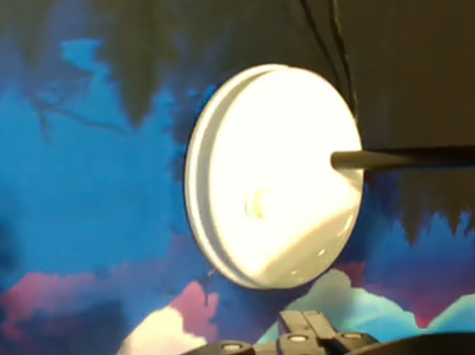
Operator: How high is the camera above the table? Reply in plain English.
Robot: The lens's height over the table is 0.294 meters.
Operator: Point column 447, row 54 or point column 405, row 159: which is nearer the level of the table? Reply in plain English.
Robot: The one that's lower is point column 447, row 54.
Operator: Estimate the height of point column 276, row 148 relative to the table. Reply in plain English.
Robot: Point column 276, row 148 is 0.025 meters above the table.
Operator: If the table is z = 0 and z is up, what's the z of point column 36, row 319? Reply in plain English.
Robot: Measured up from the table, point column 36, row 319 is at 0.000 meters.
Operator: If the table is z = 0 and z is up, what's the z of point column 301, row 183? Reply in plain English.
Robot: Point column 301, row 183 is 0.026 meters above the table.
